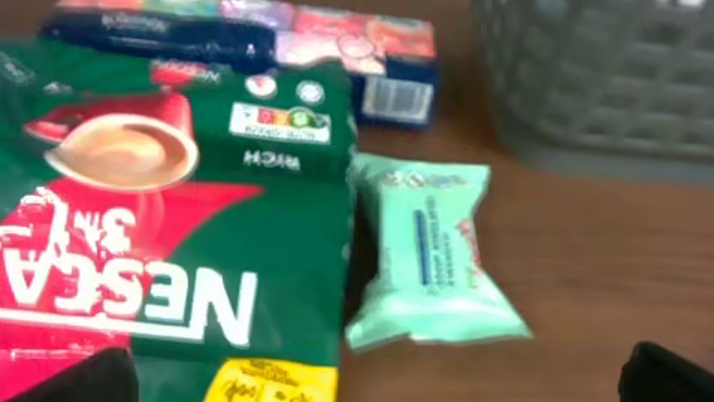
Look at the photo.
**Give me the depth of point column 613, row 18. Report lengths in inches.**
9.6

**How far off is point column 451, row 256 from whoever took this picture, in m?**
0.245

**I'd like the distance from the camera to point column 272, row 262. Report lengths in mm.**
197

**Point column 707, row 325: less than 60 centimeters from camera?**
yes

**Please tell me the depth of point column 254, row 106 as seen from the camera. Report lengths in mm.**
243

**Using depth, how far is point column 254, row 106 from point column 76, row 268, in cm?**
10.6

